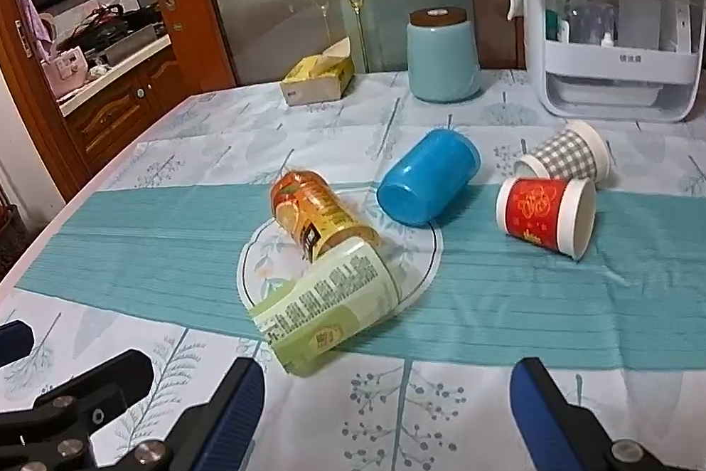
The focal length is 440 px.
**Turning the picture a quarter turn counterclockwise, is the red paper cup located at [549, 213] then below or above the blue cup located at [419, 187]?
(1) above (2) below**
1

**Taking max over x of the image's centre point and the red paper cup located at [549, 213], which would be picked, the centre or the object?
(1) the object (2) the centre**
1

